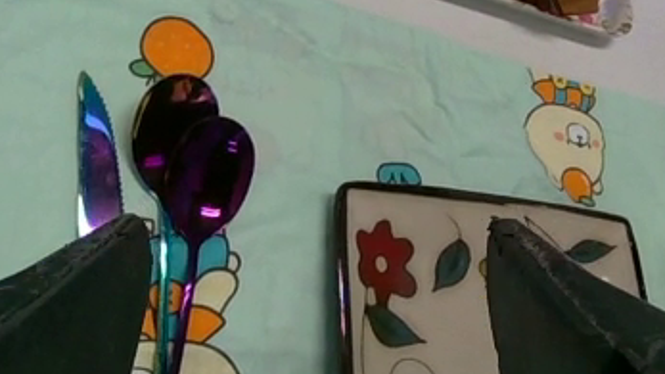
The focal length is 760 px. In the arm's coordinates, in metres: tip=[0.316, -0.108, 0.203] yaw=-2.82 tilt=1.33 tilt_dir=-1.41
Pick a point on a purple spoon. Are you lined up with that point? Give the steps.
Purple spoon: at (209, 175)
Where the gripper would land if lowered vertically: (75, 347)
Offset right in the picture ≈ 0.040 m
Offset up in the picture ≈ 0.073 m
Picture right, in the arm's axes = (cos(yaw), sin(yaw)) = (cos(-2.82), sin(-2.82)) = (-0.949, -0.316)
Picture up, in the arm's axes = (-sin(yaw), cos(yaw)) = (0.316, -0.949)
Move = offset right * picture right + offset up * picture up = 0.040 * (-0.949, -0.316) + 0.073 * (0.316, -0.949) = (-0.015, -0.082) m
Goal = tip + move = (0.316, -0.108) + (-0.015, -0.082) = (0.301, -0.190) m
Distance to move = sqrt((-0.015)^2 + (-0.082)^2) = 0.083 m
Lined up (within 0.02 m)? 0.083 >= 0.02, so no
